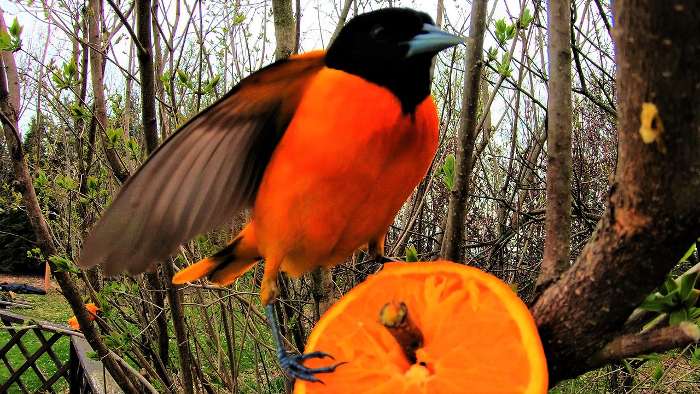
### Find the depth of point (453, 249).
Around 258 millimetres.

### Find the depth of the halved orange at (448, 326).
Around 193 millimetres.

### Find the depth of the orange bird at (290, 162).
Around 242 millimetres.

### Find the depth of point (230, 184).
Around 251 millimetres.

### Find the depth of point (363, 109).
Around 230 millimetres.

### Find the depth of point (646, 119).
Around 148 millimetres.

